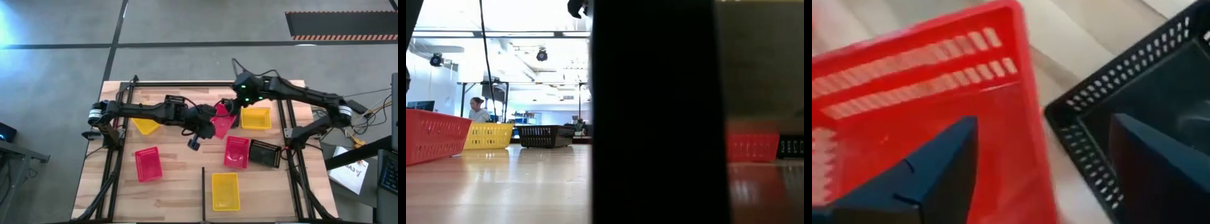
**Question:** Give the distance from the end effector fingertips to the black basket at <1185, 107>. (in m) Number only.
**Answer:** 0.226

